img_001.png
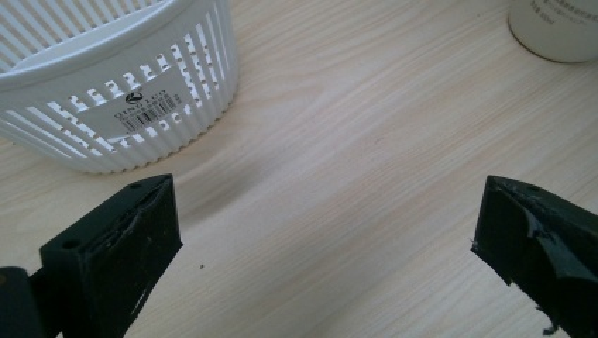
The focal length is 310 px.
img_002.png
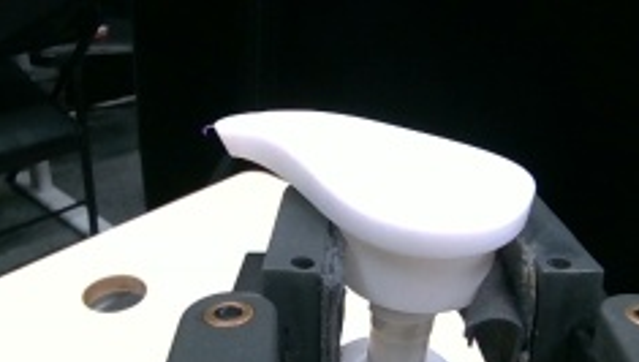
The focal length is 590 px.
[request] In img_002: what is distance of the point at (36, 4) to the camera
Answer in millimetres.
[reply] 1106
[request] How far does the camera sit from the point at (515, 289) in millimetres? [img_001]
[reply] 176
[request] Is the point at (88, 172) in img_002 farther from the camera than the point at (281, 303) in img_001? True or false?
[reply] true
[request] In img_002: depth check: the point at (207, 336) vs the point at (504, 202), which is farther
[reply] point at (504, 202)
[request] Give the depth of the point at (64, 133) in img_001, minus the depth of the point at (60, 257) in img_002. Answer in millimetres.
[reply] -383
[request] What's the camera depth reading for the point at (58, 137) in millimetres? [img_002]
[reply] 1308
